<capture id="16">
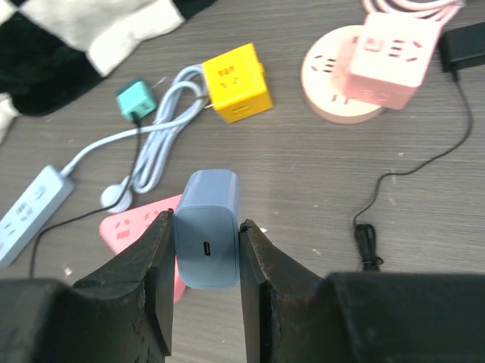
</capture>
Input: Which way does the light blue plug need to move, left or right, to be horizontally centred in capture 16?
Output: right
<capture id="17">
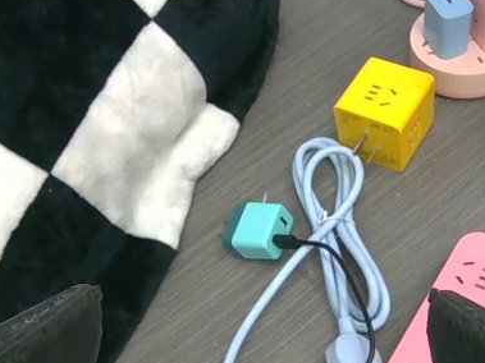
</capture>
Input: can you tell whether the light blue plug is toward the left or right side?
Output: right
